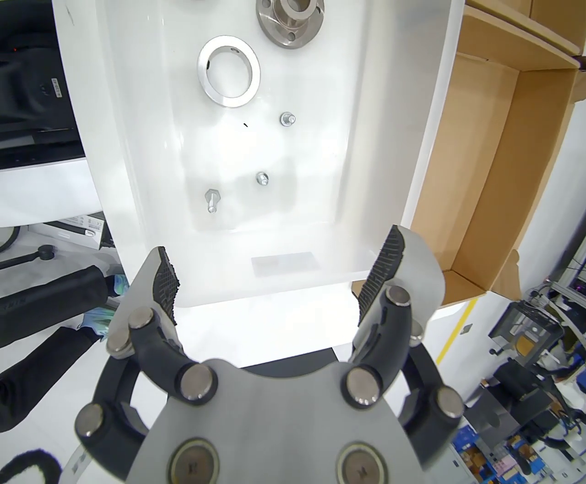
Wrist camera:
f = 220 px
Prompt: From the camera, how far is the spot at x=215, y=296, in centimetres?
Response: about 16.9 cm

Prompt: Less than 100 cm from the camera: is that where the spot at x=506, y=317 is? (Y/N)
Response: N

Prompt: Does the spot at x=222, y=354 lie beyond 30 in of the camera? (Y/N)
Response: N

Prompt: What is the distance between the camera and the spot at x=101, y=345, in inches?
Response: about 43.2 in

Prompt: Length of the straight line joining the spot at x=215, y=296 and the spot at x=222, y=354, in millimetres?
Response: about 215 mm

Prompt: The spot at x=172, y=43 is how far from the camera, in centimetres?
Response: about 16.6 cm

